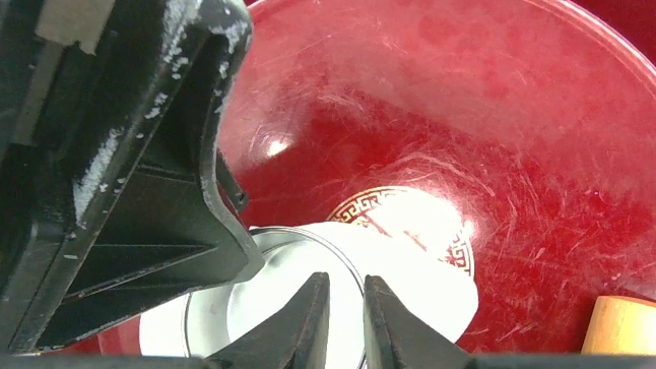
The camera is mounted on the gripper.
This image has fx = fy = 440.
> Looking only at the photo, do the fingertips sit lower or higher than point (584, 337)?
Higher
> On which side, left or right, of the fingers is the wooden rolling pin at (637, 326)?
Right
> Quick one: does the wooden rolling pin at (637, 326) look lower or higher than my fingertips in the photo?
Lower
